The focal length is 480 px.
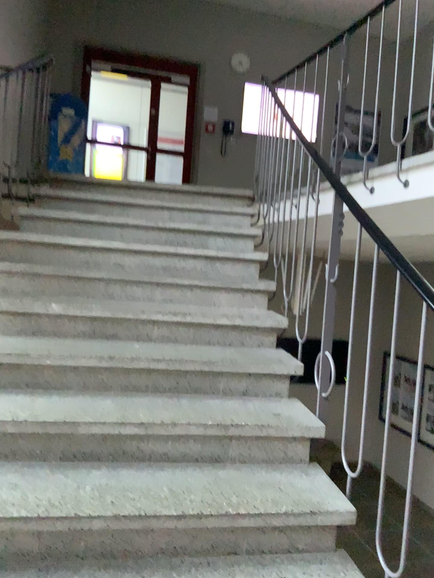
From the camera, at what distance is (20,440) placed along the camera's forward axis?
167 centimetres

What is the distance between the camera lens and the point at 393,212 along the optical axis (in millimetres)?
2799

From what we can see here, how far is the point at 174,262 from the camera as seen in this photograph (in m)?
2.86

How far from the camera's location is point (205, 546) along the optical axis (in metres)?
1.49

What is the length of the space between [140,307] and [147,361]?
457 millimetres

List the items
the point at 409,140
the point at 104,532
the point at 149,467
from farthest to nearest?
1. the point at 409,140
2. the point at 149,467
3. the point at 104,532

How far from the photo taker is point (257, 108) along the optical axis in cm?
394

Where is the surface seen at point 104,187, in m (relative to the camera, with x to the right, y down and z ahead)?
(-0.88, -0.74, 3.77)

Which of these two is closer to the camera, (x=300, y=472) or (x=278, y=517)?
(x=278, y=517)

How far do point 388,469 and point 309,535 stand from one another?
1.10 feet

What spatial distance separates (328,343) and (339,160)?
1531 mm

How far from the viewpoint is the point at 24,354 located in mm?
1956

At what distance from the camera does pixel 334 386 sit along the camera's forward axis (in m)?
1.89

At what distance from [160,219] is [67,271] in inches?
37.0

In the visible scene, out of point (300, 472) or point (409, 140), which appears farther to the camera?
point (409, 140)

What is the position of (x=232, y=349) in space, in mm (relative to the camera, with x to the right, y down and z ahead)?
(77, 309, 2217)

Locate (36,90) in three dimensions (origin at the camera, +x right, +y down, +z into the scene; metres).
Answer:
(-1.26, -1.35, 3.39)

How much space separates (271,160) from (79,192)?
1.45 meters

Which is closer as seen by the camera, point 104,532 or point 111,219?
point 104,532

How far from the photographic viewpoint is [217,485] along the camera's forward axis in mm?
1609

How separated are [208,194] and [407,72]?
5.79 feet

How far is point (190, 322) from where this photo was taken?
235 centimetres

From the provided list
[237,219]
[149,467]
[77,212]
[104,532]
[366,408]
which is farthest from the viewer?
[237,219]
